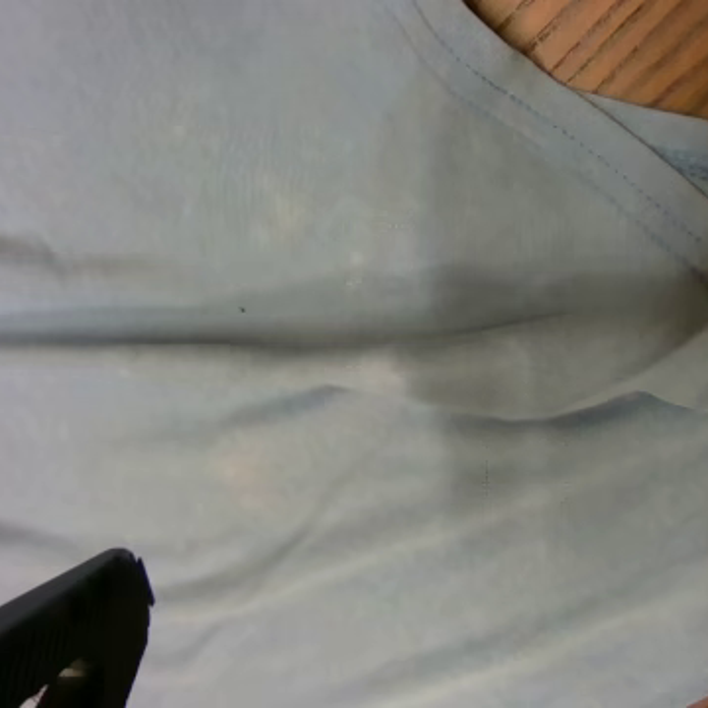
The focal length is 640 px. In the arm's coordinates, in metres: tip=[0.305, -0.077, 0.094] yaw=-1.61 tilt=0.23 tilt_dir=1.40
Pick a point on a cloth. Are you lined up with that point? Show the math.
Cloth: at (404, 333)
Going straight down, the gripper lands at: (522, 346)
Offset right in the image ~ -0.037 m
Offset up in the image ~ -0.002 m
Image right, in the arm's axes = (cos(yaw), sin(yaw)) = (cos(-1.61), sin(-1.61)) = (-0.039, -0.999)
Image up, in the arm's axes = (-sin(yaw), cos(yaw)) = (0.999, -0.039)
Move = offset right * image right + offset up * image up = -0.037 * (-0.039, -0.999) + (-0.002) * (0.999, -0.039) = (-0.001, 0.037) m
New position = tip + move = (0.305, -0.077) + (-0.001, 0.037) = (0.304, -0.040) m
Distance to move = sqrt((-0.001)**2 + 0.037**2) = 0.037 m
Lined up (within 0.02 m)? 0.037 >= 0.02, so no
